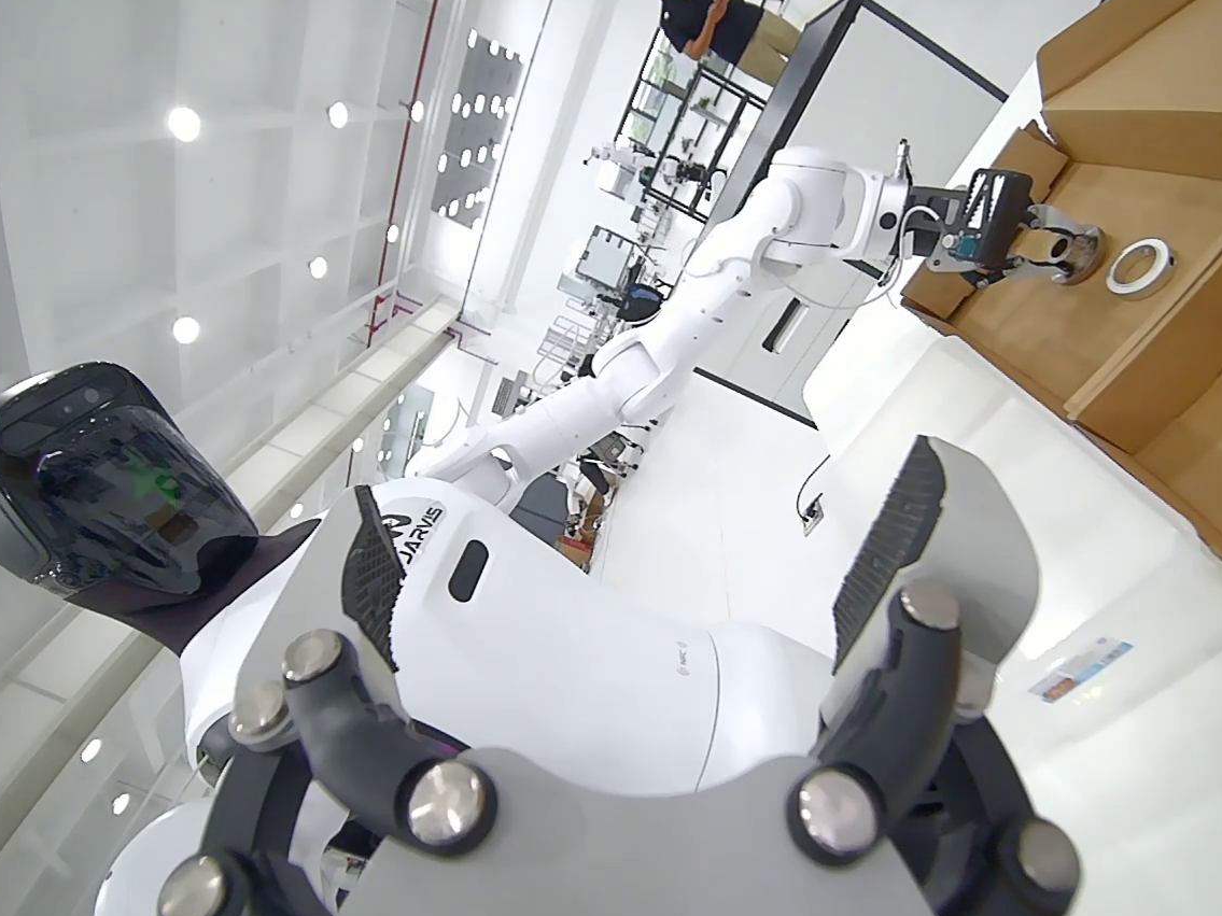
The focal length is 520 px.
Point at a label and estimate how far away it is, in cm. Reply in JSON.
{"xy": [1078, 668], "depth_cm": 33.8}
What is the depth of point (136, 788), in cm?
445.8
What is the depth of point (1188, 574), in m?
0.295
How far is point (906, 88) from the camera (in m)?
0.864
